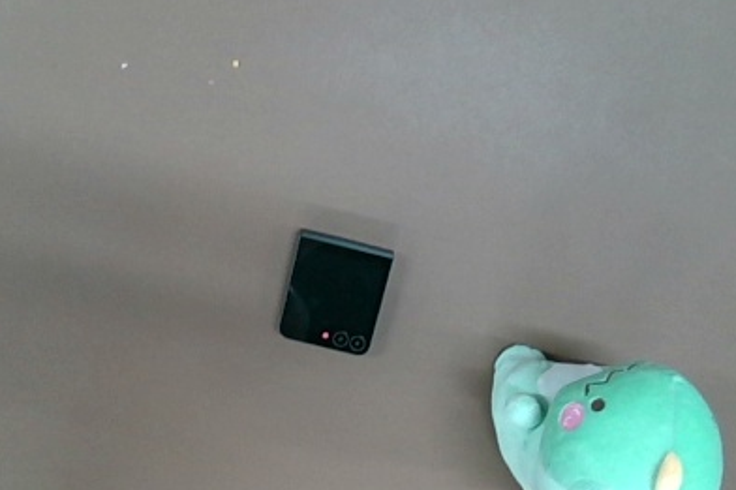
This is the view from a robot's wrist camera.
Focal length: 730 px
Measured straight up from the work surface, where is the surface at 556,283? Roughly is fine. Approximately 0 mm.
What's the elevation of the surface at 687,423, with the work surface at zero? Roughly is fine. Approximately 166 mm.
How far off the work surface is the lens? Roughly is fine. Approximately 543 mm.
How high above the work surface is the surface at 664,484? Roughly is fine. Approximately 181 mm.
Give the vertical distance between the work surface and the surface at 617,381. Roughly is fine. Approximately 140 mm.
